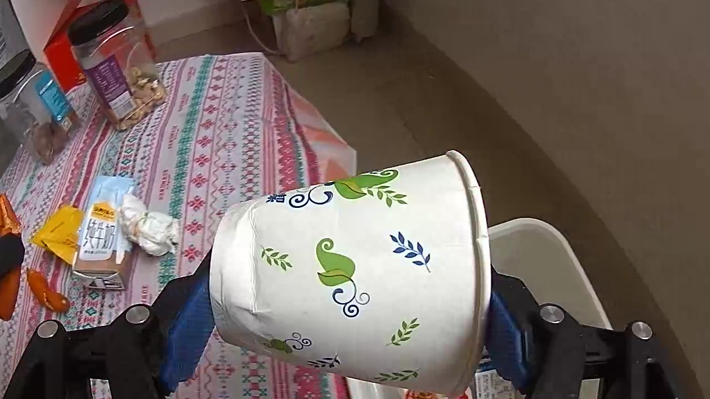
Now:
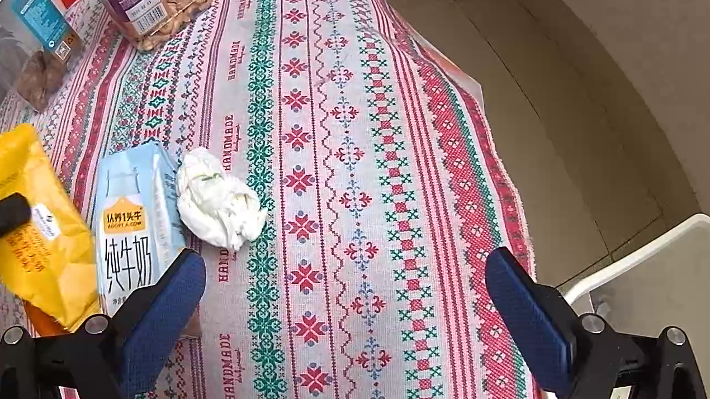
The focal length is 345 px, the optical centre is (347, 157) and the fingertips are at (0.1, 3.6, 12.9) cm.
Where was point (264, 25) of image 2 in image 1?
[191, 115]
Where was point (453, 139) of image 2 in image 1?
[289, 179]
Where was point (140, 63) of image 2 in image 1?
[118, 137]
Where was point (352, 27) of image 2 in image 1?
[242, 115]
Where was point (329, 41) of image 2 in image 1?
[226, 125]
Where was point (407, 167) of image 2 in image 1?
[257, 196]
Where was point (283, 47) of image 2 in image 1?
[200, 129]
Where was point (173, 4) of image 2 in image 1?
[139, 99]
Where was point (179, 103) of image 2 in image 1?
[139, 163]
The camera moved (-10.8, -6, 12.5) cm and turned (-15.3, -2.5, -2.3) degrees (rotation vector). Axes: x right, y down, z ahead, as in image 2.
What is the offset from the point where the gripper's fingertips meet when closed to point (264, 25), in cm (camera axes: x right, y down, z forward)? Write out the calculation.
Match in image 1: (191, 115)
Lens distortion: too large to triangulate
Depth by eye ≈ 25.6 cm
Right of the camera ≈ -6.7 cm
Down from the camera ≈ -10.5 cm
Offset = (right, down, depth) − fingertips = (-6.7, -10.5, 25.6) − (0.1, 3.6, 12.9) = (-6.8, -14.1, 12.7) cm
If I closed now, would that point be between the fingertips? no
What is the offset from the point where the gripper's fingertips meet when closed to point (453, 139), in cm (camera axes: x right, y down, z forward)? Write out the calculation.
Match in image 1: (289, 179)
Lens distortion: small
With the camera's turn undone = (289, 179) rotated by (15.3, 2.5, 2.3) degrees = (305, 84)
Disparity in x = 305 − 453 = -148 px
Pixels from centre = 305 − 347 = -42 px
Depth = (focal length × move right − pixels from centre × move ahead) ÷ disparity = (345 × (-10.8) − (-42) × 12.5) ÷ (-148) = (-3726 − (-525)) ÷ (-148) = -3201 ÷ (-148) = 21.6 cm
Right of the camera ≈ 6.8 cm
Down from the camera ≈ -1.1 cm
Offset = (right, down, depth) − fingertips = (6.8, -1.1, 21.6) − (0.1, 3.6, 12.9) = (6.7, -4.7, 8.7) cm
If I closed now, would that point be between the fingertips? no
